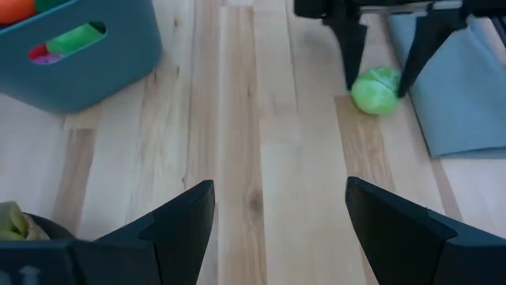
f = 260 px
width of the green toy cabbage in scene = 0.05m.
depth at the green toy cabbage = 0.26m.
